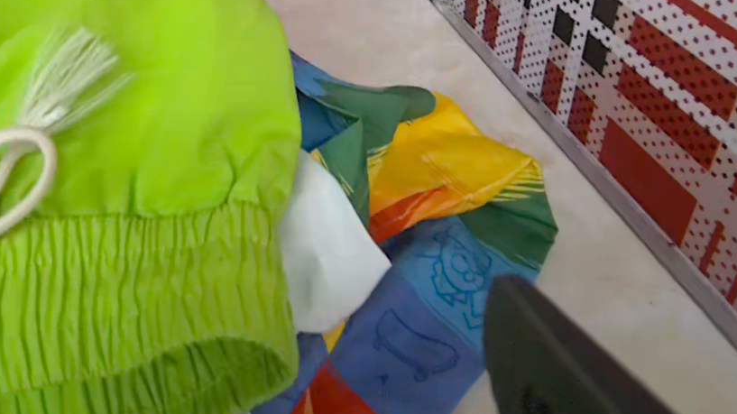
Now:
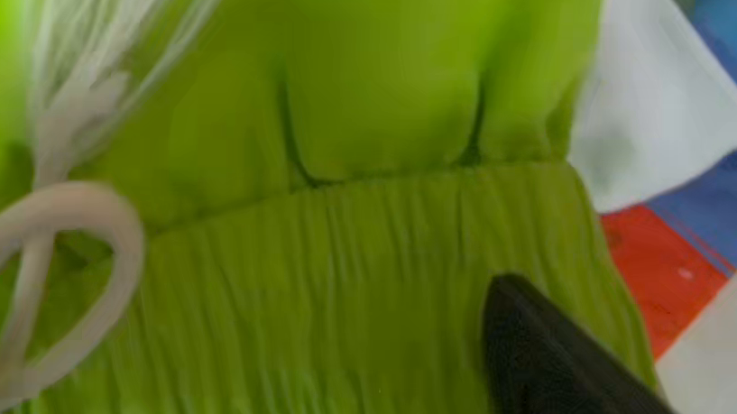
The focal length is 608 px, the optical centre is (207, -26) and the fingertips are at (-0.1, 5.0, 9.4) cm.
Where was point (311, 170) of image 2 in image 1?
[137, 210]
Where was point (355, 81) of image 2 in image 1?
[170, 168]
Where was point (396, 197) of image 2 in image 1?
[179, 222]
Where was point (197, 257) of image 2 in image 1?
[67, 235]
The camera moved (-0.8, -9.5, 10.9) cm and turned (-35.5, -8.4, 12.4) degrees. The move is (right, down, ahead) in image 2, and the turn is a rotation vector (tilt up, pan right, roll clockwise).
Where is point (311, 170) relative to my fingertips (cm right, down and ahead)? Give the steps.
Same point in image 1: (137, 210)
Lens distortion: small
Corrected for the turn = (137, 210) rotated by (35.5, 8.4, -12.4) degrees = (239, -179)
Parallax in y = -179 - 170 = -349 px
Pixels from centre = -179 - (-26) = -153 px
Depth = (focal length * move down - pixels from centre * move ahead) / parallax = (608 * (-9.5) - (-153) * 10.9) / (-349) = (-5776 - (-1667.7)) / (-349) = -4108.3 / (-349) = 11.8 cm
Right of the camera ~ 2.0 cm
Down from the camera ~ 3.6 cm
Offset = (right, down, depth) - fingertips = (2.0, 3.6, 11.8) - (-0.1, 5.0, 9.4) = (2.1, -1.4, 2.4) cm
Between the fingers? no
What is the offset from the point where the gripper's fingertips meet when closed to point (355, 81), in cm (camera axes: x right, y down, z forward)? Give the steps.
Same point in image 1: (170, 168)
Lens distortion: small
Corrected for the turn = (170, 168) rotated by (35.5, 8.4, -12.4) degrees = (262, -226)
Parallax in y = -226 - 81 = -307 px
Pixels from centre = -226 - (-26) = -200 px
Depth = (focal length * move down - pixels from centre * move ahead) / parallax = (608 * (-9.5) - (-200) * 10.9) / (-307) = (-5776 - (-2180)) / (-307) = -3596 / (-307) = 11.7 cm
Right of the camera ~ 2.8 cm
Down from the camera ~ 1.9 cm
Offset = (right, down, depth) - fingertips = (2.8, 1.9, 11.7) - (-0.1, 5.0, 9.4) = (2.9, -3.1, 2.3) cm
Between the fingers? no
